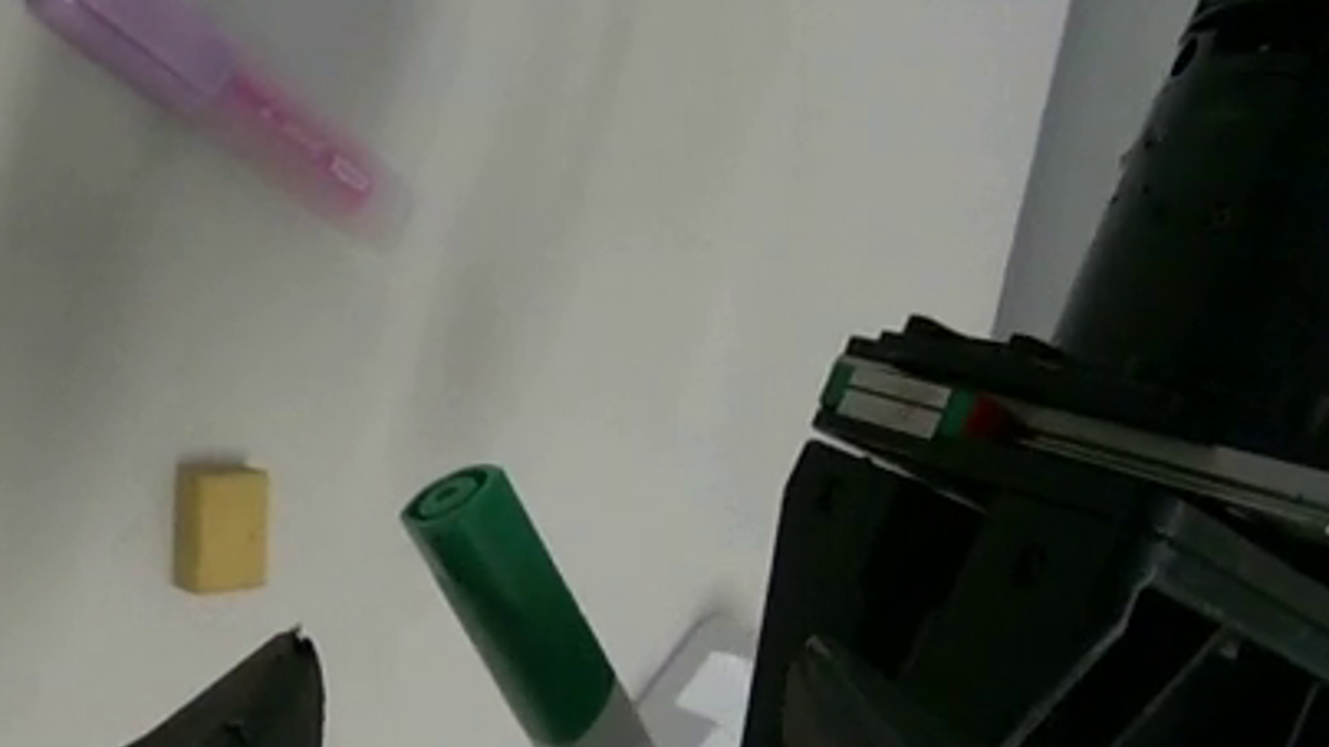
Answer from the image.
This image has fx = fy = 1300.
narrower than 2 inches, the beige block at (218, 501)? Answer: Yes.
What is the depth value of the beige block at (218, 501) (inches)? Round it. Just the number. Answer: 13
